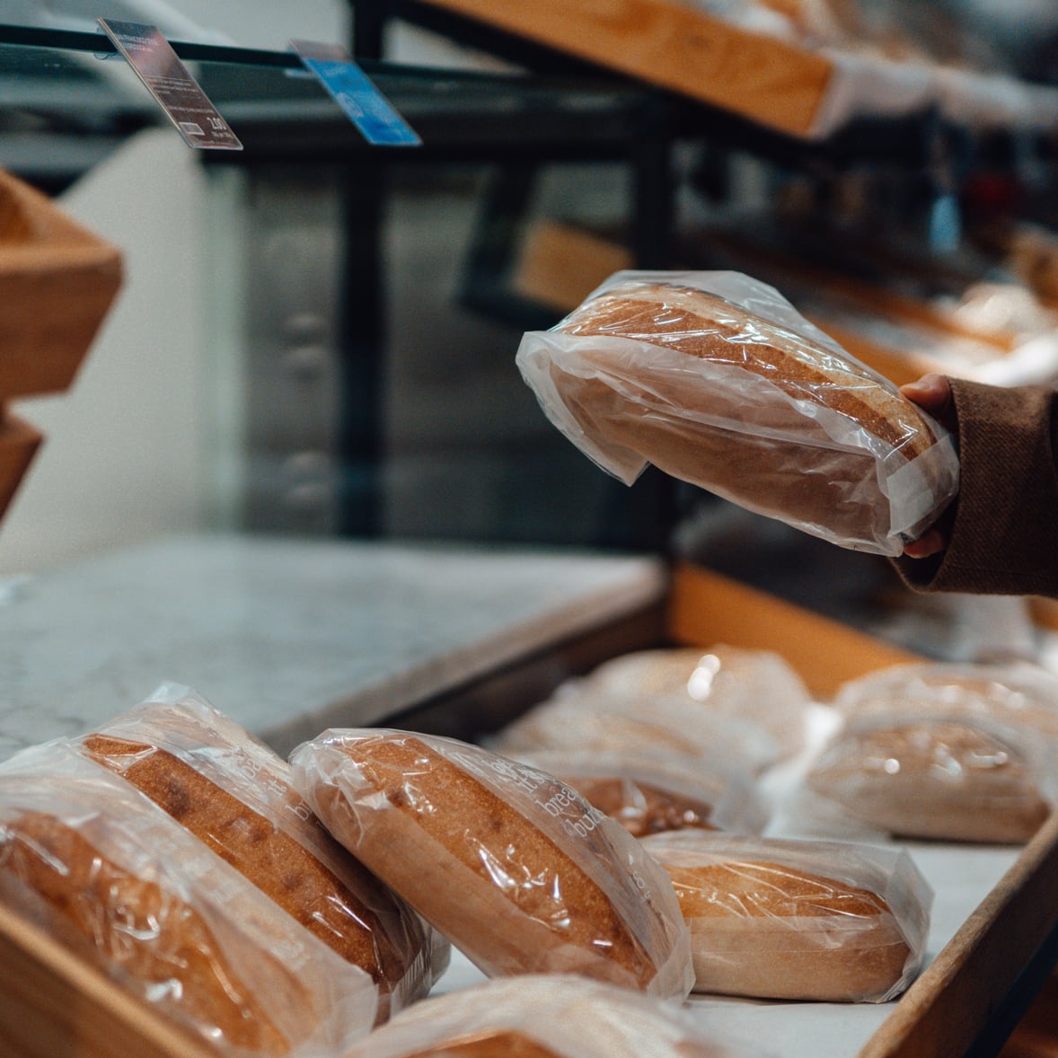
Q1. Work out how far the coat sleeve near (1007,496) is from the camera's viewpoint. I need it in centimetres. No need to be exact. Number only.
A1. 147

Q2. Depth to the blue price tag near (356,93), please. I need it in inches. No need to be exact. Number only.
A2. 61

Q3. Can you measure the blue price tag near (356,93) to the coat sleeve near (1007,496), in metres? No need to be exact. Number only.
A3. 0.50

